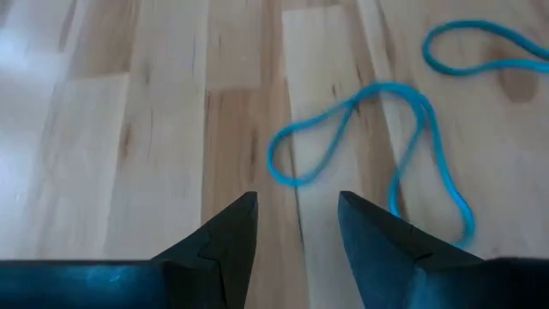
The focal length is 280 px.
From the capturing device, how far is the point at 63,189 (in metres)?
0.134

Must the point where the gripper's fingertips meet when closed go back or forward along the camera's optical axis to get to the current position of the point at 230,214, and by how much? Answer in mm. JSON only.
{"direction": "back", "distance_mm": 27}

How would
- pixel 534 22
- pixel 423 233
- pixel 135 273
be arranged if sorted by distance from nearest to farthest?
pixel 135 273 → pixel 423 233 → pixel 534 22

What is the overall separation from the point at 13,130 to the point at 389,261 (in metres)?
0.192

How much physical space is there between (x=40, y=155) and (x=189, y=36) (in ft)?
0.329

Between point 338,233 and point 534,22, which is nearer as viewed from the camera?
point 338,233

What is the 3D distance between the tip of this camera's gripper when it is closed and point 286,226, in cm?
1.5

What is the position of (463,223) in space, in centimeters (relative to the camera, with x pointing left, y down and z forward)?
(-7.6, 2.7, 11.2)

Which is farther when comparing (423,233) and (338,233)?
(338,233)

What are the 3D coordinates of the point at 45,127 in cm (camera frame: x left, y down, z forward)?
(12.3, -1.6, 14.7)

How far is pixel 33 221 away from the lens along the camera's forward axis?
0.129 m

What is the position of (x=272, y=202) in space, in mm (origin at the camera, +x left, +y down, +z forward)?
(2, 20, 122)

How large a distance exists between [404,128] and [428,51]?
0.046 meters

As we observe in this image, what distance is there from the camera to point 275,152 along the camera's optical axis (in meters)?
0.130

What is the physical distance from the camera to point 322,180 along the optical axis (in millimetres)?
124

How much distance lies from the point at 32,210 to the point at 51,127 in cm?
4.4

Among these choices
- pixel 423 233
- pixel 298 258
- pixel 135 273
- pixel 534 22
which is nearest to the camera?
pixel 135 273

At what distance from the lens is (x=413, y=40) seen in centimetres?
14.5

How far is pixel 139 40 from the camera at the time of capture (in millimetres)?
162

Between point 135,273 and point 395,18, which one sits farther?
point 395,18

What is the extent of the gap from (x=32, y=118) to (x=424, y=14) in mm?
221

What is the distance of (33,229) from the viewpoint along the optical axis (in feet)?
0.419

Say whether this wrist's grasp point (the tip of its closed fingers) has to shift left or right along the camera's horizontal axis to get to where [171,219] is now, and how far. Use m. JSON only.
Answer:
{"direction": "left", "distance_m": 0.057}

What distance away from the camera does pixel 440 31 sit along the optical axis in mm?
145

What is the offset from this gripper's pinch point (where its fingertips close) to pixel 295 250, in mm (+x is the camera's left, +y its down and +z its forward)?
(2, 19, 5)

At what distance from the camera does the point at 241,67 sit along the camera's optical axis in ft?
0.487
